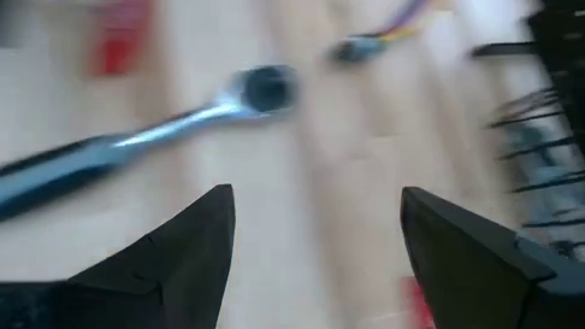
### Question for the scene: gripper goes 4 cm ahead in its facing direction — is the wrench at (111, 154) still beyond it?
yes

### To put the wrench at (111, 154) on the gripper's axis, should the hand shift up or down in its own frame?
Move the gripper down.

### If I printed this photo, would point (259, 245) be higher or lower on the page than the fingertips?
Point (259, 245) is lower in the photo.

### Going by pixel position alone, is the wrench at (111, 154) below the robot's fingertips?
No.

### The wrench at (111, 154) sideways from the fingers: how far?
10.1 cm to the left, roughly.

